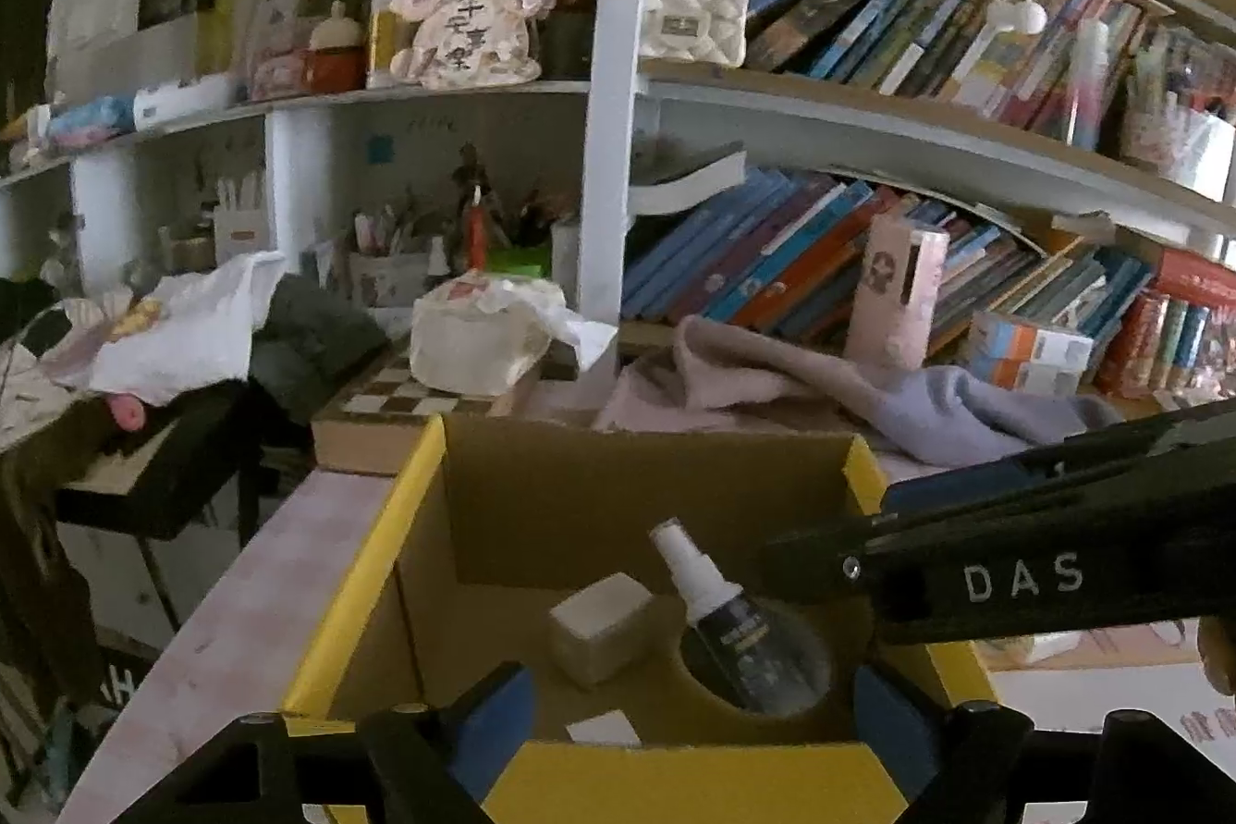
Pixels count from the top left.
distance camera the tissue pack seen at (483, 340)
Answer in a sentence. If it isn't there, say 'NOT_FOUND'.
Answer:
The range from the camera to the tissue pack seen at (483, 340) is 51.5 centimetres.
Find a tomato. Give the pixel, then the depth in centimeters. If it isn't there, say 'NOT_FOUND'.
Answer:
NOT_FOUND
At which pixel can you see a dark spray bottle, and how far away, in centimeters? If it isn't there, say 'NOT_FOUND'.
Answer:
(741, 632), 33.2 centimetres
